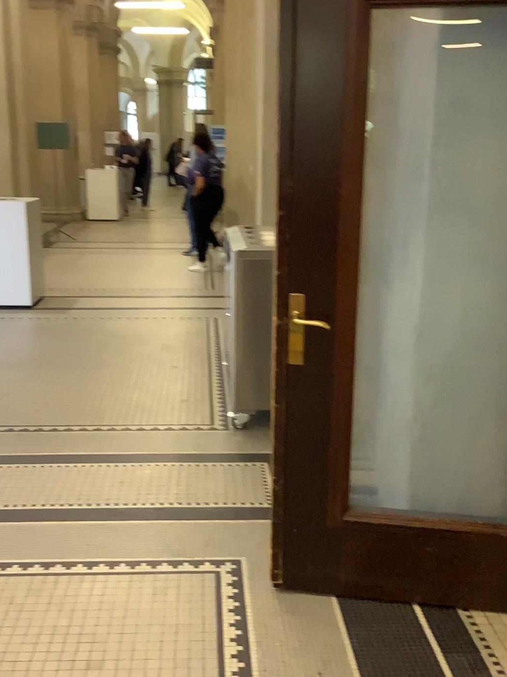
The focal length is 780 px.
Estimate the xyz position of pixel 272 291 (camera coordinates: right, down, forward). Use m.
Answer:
(0.06, -0.16, 2.61)

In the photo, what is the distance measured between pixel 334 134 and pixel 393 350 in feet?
2.83

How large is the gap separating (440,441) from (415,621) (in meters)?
0.62

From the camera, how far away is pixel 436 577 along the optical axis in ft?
8.87

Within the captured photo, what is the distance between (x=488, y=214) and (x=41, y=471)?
2.36 m

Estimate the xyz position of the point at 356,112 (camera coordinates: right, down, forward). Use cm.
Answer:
(31, -68, 236)

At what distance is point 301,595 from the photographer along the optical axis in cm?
275

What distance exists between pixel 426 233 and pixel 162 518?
63.7 inches

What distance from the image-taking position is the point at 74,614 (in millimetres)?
2618

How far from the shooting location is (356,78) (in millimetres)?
2334

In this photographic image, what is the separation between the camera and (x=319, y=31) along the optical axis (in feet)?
7.63

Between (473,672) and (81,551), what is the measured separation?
4.91 feet

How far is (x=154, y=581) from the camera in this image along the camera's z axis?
2.82 m

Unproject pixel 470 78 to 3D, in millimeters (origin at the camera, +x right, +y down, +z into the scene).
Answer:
(685, -820, 2497)

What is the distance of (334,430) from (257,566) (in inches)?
27.2

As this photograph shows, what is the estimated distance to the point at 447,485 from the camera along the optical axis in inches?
113

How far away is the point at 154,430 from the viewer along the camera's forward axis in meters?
4.26

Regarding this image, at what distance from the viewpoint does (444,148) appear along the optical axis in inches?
101
